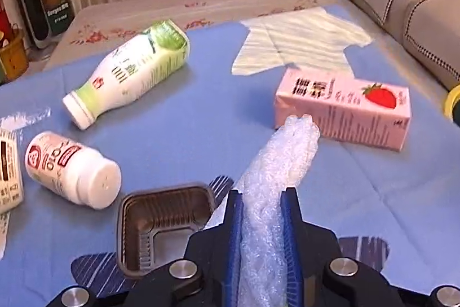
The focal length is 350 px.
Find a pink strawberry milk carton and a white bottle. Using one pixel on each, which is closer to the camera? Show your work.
Pink strawberry milk carton: at (361, 112), depth ≈ 28.4 cm
White bottle: at (63, 165), depth ≈ 23.5 cm
Compare the depths: 23.5 < 28.4
Closer to the camera: white bottle
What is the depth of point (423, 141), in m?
0.305
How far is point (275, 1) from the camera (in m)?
1.999
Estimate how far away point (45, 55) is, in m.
2.019
